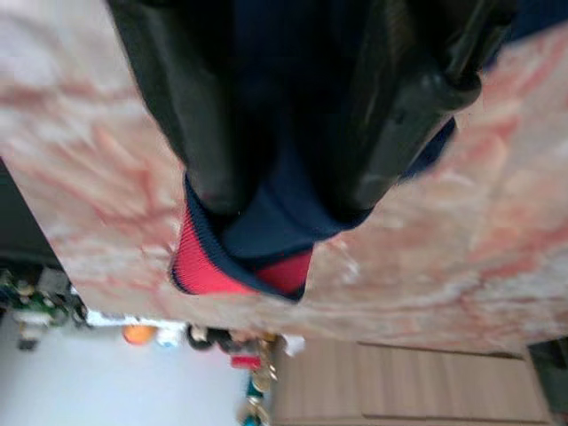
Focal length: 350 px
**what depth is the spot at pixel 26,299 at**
110.9 centimeters

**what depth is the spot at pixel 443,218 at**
30.7 centimeters

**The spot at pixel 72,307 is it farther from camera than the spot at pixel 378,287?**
yep

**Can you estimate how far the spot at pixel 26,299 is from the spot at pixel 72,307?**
14.0 centimeters

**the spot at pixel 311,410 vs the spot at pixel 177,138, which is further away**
the spot at pixel 311,410

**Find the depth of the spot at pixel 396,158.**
6.6 centimeters

